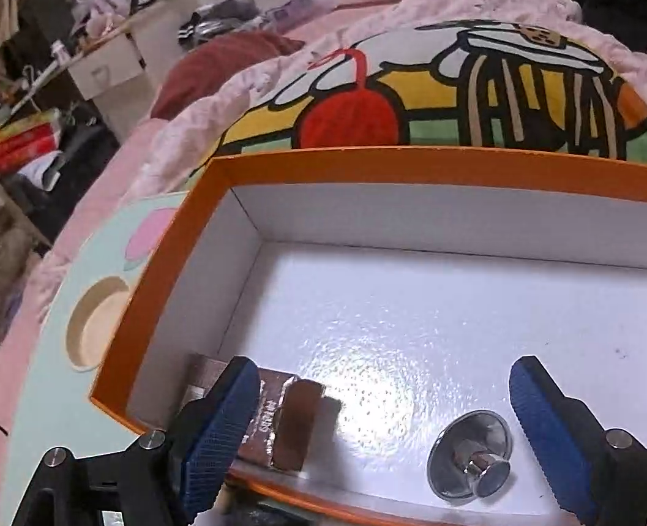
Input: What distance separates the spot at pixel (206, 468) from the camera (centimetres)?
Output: Looks like 7.6 cm.
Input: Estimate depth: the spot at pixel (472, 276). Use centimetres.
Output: I'd estimate 16.3 cm.
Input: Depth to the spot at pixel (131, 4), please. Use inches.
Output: Depth: 43.4 in.
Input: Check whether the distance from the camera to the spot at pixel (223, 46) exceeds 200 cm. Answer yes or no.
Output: no
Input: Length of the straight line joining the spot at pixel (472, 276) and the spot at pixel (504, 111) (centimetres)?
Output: The distance is about 10.0 cm.
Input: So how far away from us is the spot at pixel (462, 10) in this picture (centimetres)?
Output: Approximately 56.7 cm.
